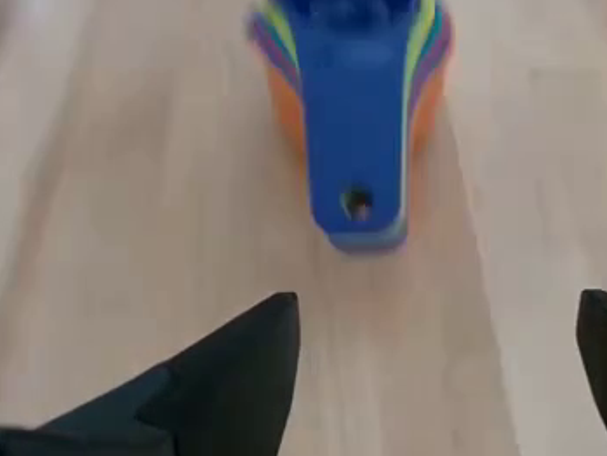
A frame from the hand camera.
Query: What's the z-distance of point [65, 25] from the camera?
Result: approximately 320 millimeters
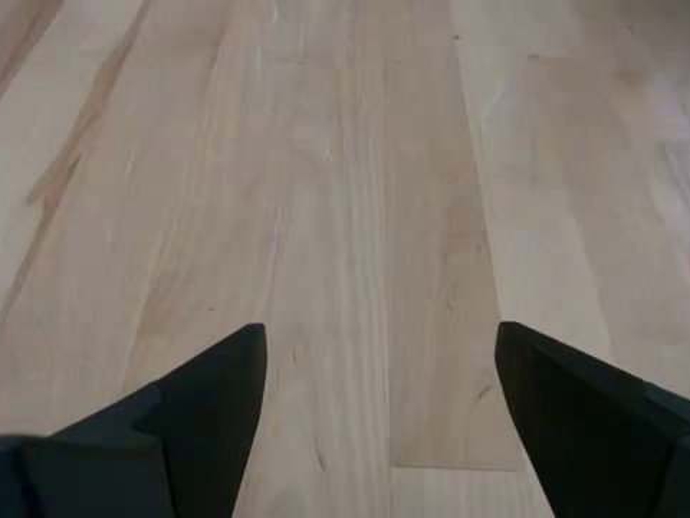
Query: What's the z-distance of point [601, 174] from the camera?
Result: approximately 244 millimeters
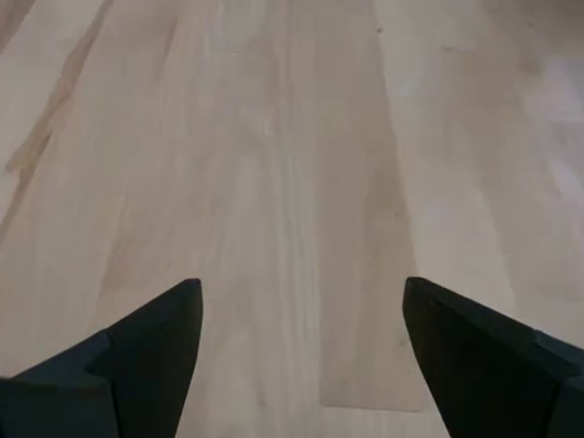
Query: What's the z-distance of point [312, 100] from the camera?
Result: approximately 244 millimeters
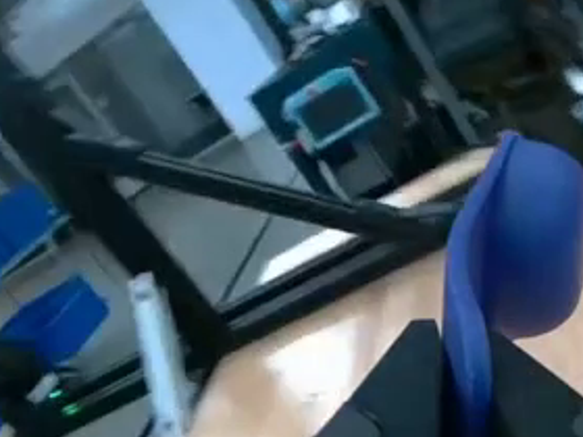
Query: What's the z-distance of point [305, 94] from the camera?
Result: approximately 2497 millimeters
